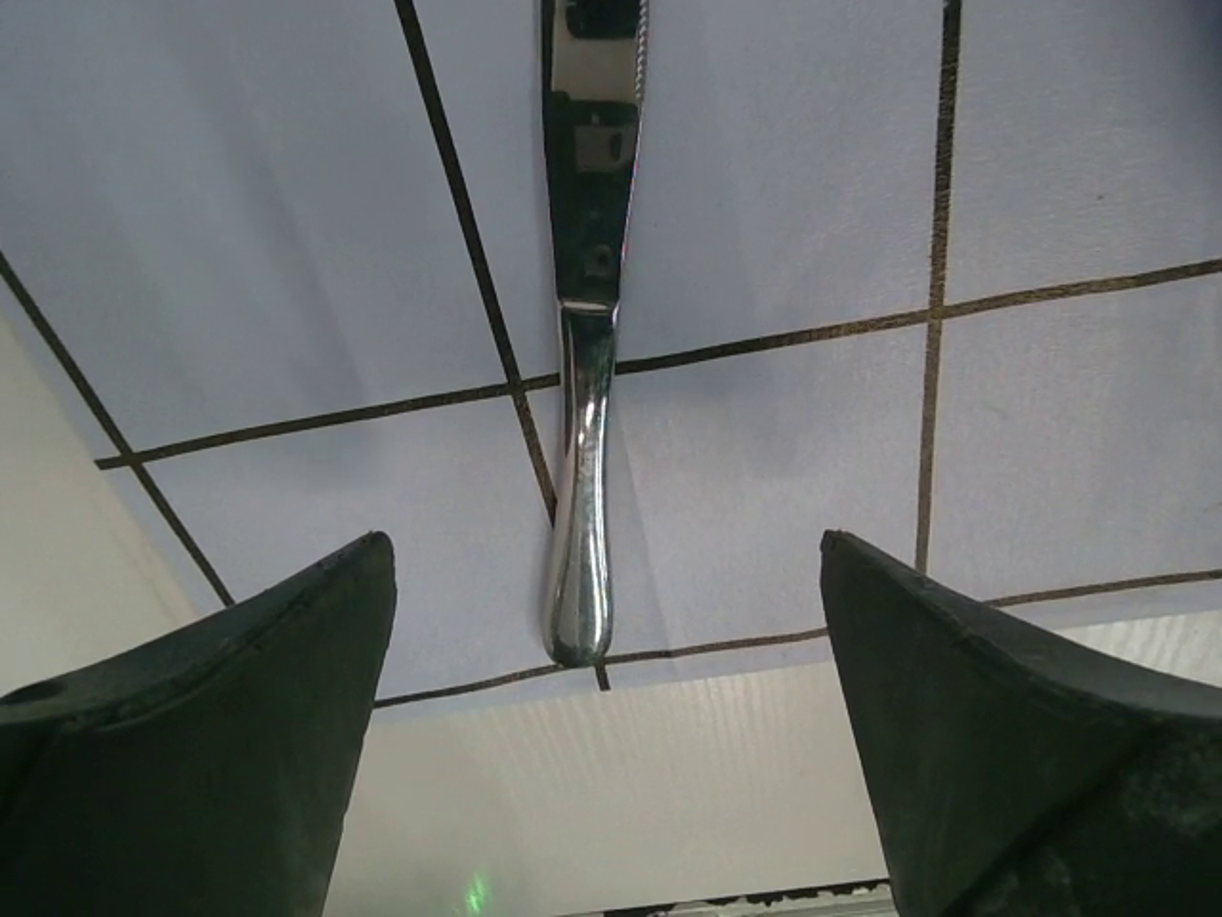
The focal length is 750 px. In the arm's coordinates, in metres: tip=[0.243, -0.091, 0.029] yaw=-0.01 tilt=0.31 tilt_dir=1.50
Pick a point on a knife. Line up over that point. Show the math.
Knife: at (592, 37)
Where the gripper would land: (604, 499)
Error right in the picture ≈ 0.000 m
Error up in the picture ≈ 0.089 m
Picture right, in the arm's axes = (cos(yaw), sin(yaw)) = (cos(-0.01), sin(-0.01)) = (1.000, -0.010)
Picture up, in the arm's axes = (-sin(yaw), cos(yaw)) = (0.010, 1.000)
Move = error right × picture right + error up × picture up = 0.000 × (1.000, -0.010) + 0.089 × (0.010, 1.000) = (0.001, 0.089) m
Goal = tip + move = (0.243, -0.091) + (0.001, 0.089) = (0.244, -0.002) m
Distance to move = √(0.001² + 0.089²) = 0.089 m
Lined up before moving (within 0.02 m)? 0.089 ≥ 0.02, so no
